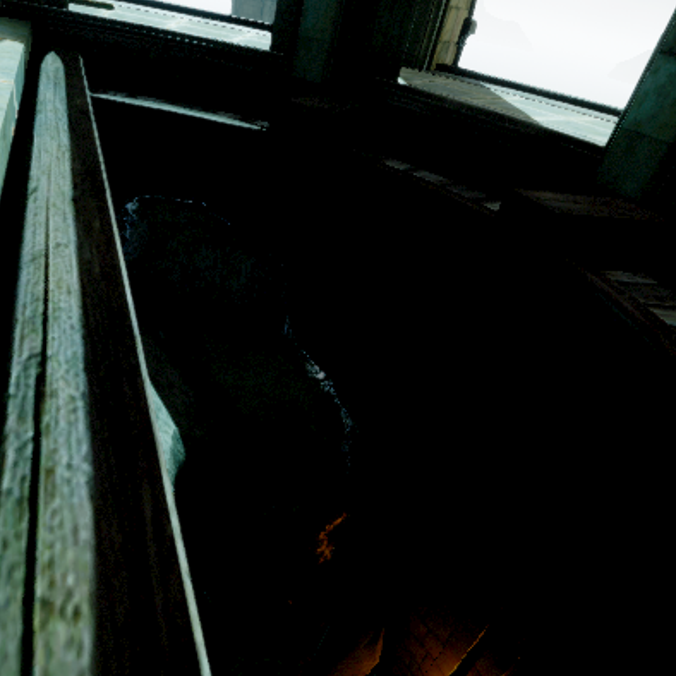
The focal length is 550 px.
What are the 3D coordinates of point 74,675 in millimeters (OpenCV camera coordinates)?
(-408, 523, 737)

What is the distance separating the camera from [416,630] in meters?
11.0

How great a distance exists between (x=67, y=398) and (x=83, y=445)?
0.18 m

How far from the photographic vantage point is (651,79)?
393 centimetres

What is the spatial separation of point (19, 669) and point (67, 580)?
0.55 ft

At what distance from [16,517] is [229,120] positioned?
16.8ft

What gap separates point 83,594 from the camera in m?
0.85

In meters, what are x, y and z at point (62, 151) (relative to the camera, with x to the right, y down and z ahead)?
(-1.47, -0.97, 2.90)

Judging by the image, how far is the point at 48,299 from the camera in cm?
164

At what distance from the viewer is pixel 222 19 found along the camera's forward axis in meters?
9.13

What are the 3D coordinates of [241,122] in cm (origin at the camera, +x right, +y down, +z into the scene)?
(-97, -200, 553)

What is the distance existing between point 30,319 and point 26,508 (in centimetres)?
74

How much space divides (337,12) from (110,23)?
2.31 meters

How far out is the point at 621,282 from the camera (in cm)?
411

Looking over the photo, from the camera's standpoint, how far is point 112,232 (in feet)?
7.15

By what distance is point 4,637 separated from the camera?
753mm

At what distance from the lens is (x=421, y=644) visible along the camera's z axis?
35.9 feet
